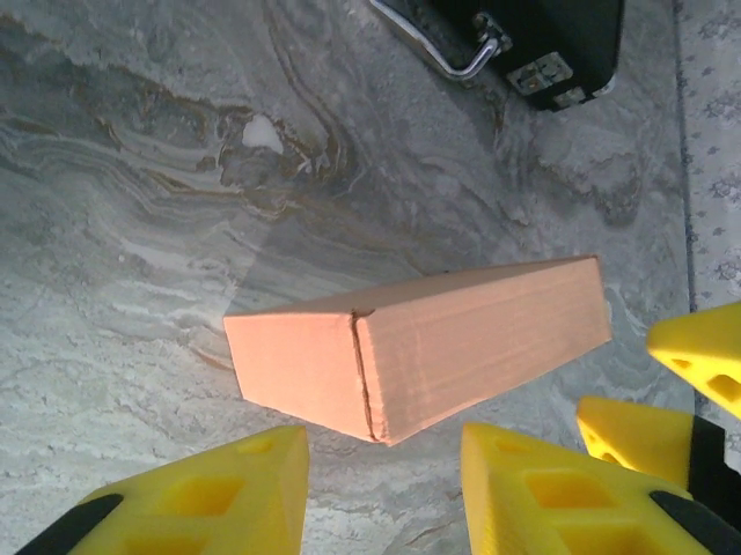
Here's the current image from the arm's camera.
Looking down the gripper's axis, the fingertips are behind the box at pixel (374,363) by 3.7 centimeters.
